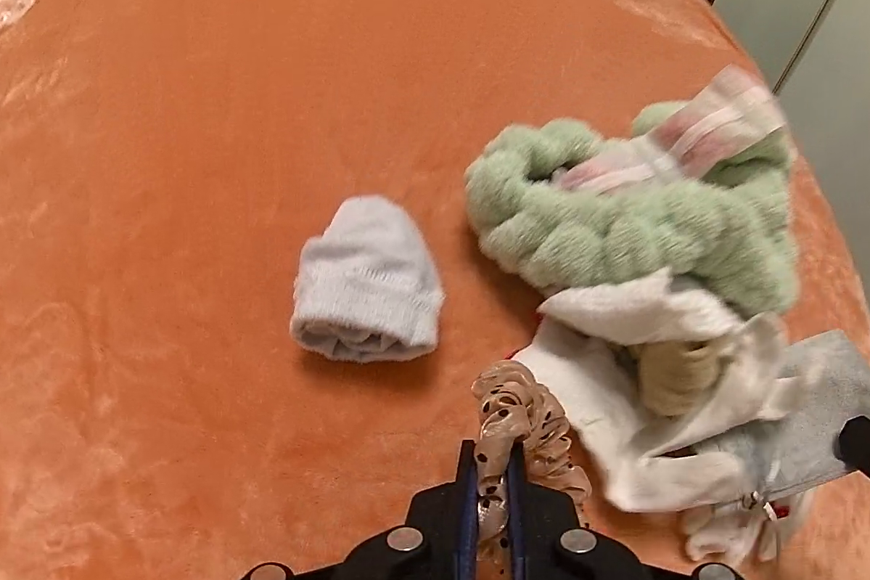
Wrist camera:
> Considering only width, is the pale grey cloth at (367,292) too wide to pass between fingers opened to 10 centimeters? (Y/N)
N
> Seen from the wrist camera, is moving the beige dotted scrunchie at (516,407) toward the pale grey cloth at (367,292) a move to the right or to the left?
left
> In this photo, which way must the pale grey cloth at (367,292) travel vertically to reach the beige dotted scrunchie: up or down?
down
